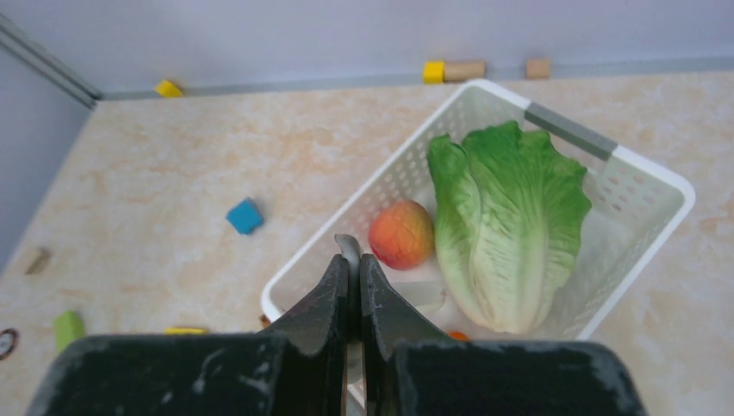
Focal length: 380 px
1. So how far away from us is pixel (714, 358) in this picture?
0.294 meters
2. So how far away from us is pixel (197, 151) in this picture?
0.543 meters
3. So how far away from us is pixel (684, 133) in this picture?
0.374 meters
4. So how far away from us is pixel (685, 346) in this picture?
0.302 meters
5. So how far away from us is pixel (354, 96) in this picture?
0.508 meters
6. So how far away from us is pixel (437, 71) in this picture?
0.479 meters
